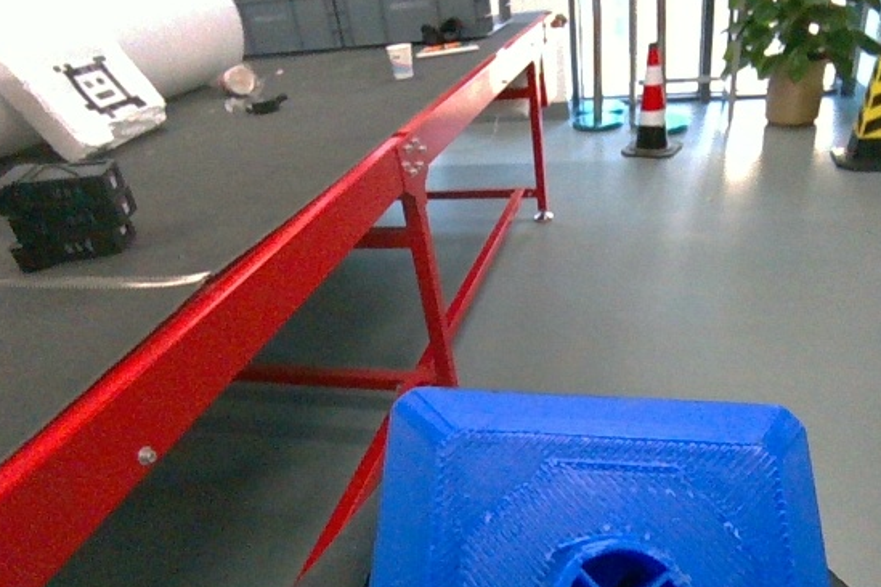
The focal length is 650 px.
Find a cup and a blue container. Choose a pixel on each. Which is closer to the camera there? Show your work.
Cup: at (400, 52), depth ≈ 186.0 cm
Blue container: at (583, 552), depth ≈ 6.3 cm
Comparison: 6.3 < 186.0
Answer: blue container
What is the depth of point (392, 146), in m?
1.29
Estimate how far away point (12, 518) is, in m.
0.54
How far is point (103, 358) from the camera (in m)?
0.68
